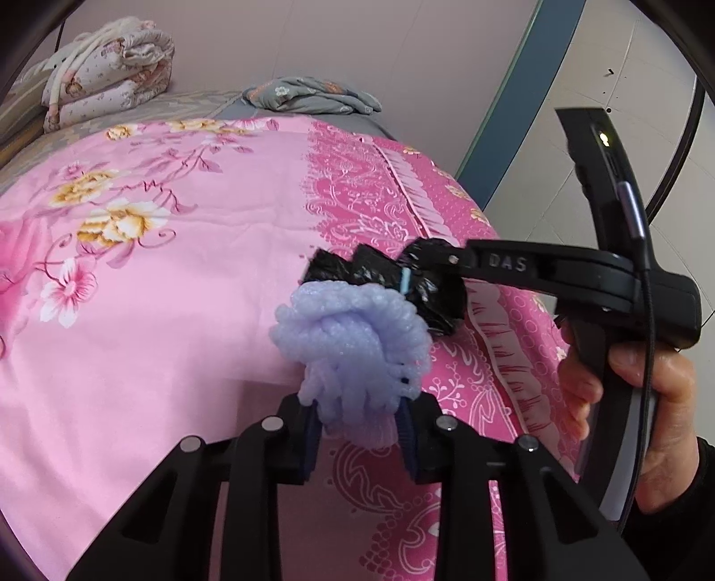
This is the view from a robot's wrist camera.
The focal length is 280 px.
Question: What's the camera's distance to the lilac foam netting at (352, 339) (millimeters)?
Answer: roughly 89 mm

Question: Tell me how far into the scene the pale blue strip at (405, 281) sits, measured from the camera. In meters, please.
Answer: roughly 0.171 m

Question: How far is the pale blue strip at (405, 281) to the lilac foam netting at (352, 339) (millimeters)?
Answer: roughly 92 mm

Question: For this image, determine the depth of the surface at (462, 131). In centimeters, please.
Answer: roughly 131.3 cm

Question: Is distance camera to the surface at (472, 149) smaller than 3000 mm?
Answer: yes

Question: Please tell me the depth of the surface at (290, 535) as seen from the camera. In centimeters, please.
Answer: roughly 8.6 cm

